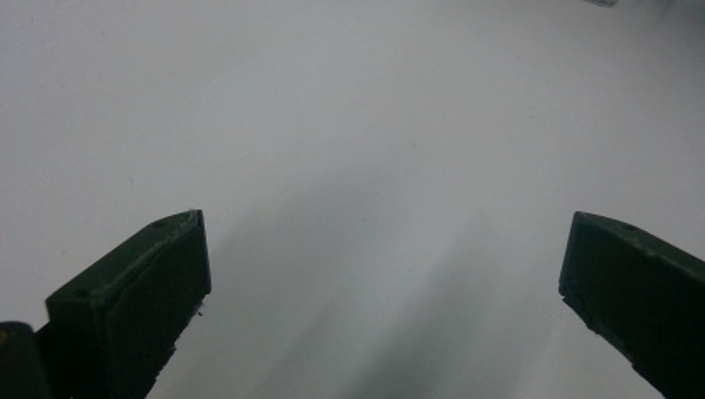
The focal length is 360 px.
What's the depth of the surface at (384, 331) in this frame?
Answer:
13.7 cm
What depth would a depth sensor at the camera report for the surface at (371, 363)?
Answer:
13.1 cm
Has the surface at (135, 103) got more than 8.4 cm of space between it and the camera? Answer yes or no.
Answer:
Yes
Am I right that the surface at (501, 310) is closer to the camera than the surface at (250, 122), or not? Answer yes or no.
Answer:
Yes
